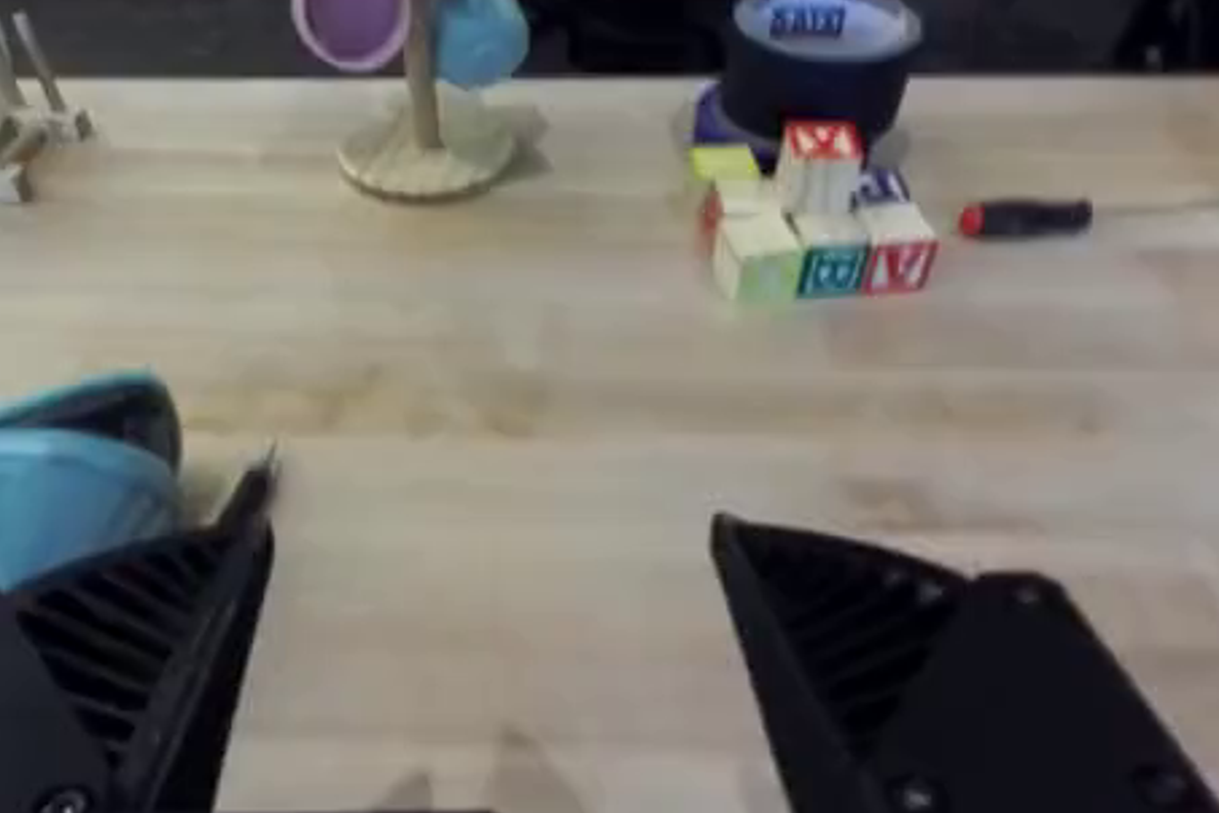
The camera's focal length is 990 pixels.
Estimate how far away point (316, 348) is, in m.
0.44
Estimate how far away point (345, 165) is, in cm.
53.8
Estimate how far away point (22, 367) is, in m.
0.44
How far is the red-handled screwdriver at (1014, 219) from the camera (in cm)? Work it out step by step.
Physical span ≈ 6.3 cm
Endpoints: (959, 219), (1091, 219)
Span in the image = 1091 - 959 = 132 px
Distance = focal length * physical span / span in the image = 990 * 6.3 / 132 = 47.2 cm
